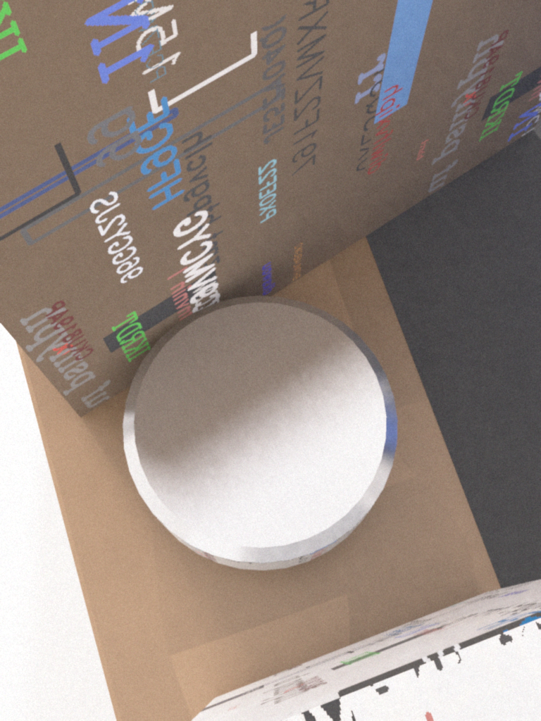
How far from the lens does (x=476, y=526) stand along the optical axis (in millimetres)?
281

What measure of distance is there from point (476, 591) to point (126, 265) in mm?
155

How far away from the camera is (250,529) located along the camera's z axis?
246 mm

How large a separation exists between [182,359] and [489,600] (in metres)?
0.115

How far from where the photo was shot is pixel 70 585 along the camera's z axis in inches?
36.63

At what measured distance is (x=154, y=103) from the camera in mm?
170

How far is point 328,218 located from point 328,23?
0.097 m

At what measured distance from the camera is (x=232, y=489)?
24.9 cm

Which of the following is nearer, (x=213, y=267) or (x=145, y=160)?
(x=145, y=160)

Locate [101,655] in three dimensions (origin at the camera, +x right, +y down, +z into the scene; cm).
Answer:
(-5.4, 9.4, 26.9)

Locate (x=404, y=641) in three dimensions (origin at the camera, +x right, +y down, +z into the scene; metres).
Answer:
(0.028, 0.059, 0.176)

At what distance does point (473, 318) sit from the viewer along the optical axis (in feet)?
0.997

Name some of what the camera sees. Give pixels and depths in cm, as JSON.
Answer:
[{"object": "can", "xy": [260, 431], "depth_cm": 25.5}]

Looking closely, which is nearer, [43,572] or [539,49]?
[539,49]

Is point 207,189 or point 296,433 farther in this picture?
point 296,433

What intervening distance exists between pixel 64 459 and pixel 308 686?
0.525ft

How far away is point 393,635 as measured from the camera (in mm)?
221

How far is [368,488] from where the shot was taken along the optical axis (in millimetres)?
250
